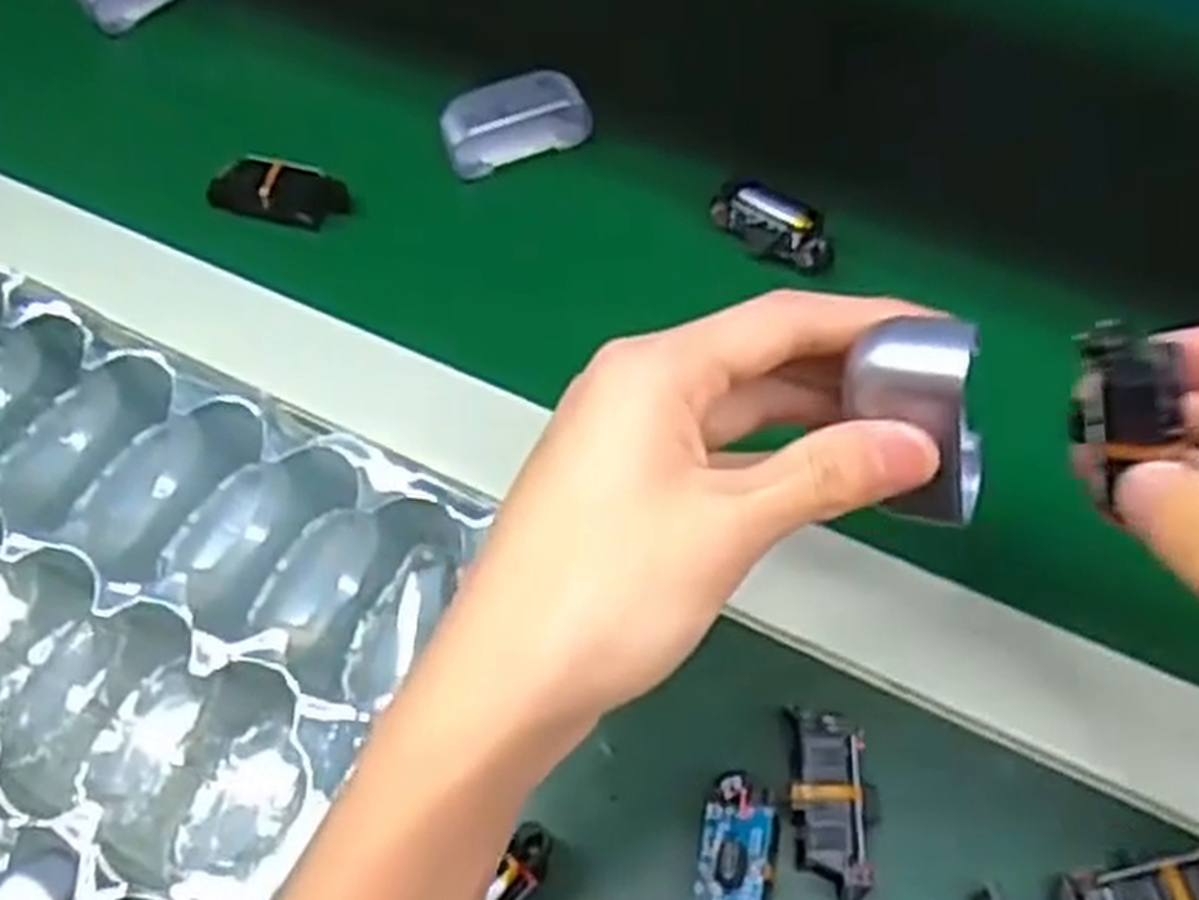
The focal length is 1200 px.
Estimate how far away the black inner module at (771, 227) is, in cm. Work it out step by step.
Endpoints: (711, 200), (834, 255)
True size ≈ 5.2 cm
Size in the image = √((834 - 711)² + (255 - 200)²) = 135 px
Distance from the camera = focal length · true size / size in the image = 1200 · 5.2 / 135 = 46.2 cm
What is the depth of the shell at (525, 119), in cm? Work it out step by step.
Endpoints: (443, 144), (584, 97)
True size ≈ 6.2 cm
Size in the image = √((584 - 443)² + (144 - 97)²) = 149 px
Distance from the camera = focal length · true size / size in the image = 1200 · 6.2 / 149 = 49.9 cm
